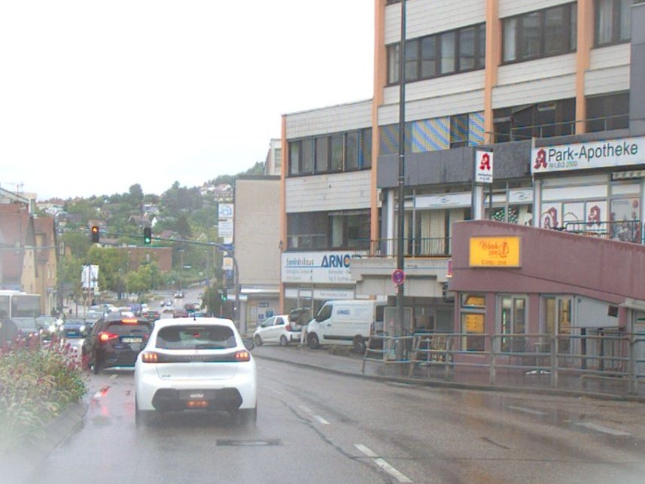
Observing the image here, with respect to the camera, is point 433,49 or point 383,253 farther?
point 433,49

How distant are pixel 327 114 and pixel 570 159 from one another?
2208cm

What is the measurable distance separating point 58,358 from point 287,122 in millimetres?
43189

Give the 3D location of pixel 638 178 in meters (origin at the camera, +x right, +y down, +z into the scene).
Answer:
(10.08, -1.91, 39.62)

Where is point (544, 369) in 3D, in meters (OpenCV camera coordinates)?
(4.37, 2.39, 24.20)

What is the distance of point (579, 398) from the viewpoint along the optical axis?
74.8 feet

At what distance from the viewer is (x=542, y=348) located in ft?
94.2

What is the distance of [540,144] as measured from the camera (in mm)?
42855

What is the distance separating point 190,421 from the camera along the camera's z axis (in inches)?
619

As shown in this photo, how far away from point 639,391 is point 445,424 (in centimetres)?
635

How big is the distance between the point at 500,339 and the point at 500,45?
25290 millimetres

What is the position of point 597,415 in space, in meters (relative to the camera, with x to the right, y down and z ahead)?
(4.29, 2.58, 19.18)

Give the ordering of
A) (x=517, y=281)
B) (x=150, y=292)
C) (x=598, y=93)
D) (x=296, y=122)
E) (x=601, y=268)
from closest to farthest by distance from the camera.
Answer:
1. (x=150, y=292)
2. (x=601, y=268)
3. (x=517, y=281)
4. (x=598, y=93)
5. (x=296, y=122)

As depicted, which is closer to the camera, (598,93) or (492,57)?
(598,93)

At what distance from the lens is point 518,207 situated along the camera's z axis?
46.4 m

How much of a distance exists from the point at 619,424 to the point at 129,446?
7.18 m

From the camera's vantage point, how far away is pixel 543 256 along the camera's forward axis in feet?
94.8

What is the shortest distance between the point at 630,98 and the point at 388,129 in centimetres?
1957

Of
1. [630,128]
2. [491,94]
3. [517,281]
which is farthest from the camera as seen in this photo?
[491,94]

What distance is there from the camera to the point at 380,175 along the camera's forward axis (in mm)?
49616

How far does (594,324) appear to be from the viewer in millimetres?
27787

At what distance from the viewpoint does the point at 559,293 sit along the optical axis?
28.6m

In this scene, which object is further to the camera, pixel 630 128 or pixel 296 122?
pixel 296 122
